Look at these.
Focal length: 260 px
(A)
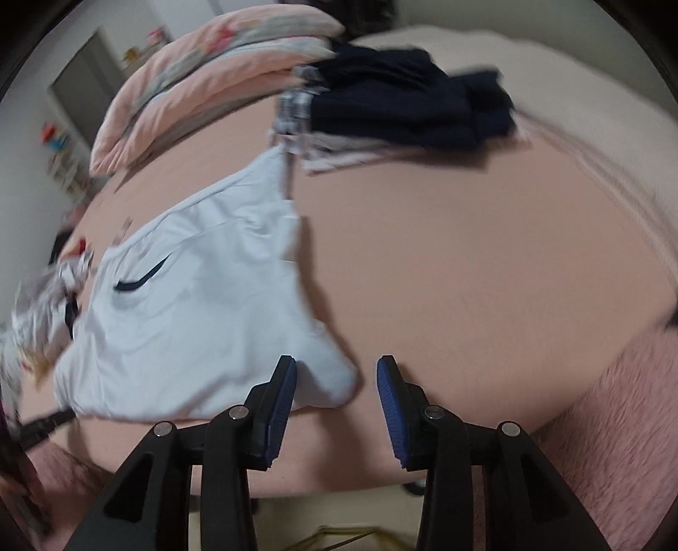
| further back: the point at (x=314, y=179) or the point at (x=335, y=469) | The point at (x=314, y=179) |
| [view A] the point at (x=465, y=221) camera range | 16.4 cm |
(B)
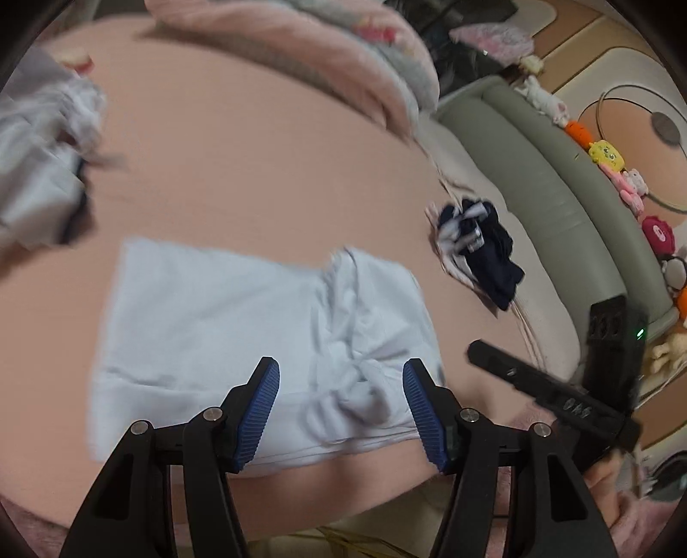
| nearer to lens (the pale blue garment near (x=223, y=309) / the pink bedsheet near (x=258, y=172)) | The pale blue garment |
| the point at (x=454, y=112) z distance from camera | 115.4 cm |
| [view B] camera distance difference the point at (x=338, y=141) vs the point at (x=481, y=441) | 37.7 cm |
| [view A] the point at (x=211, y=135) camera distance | 49.6 cm |
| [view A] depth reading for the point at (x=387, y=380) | 9.9 cm |
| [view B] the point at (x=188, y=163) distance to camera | 22.0 cm |
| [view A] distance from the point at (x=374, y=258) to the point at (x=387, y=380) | 9.3 cm |
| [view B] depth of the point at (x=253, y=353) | 17.0 cm |
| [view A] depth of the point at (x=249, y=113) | 48.9 cm |
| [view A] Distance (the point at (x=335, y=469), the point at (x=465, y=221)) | 17.6 cm |
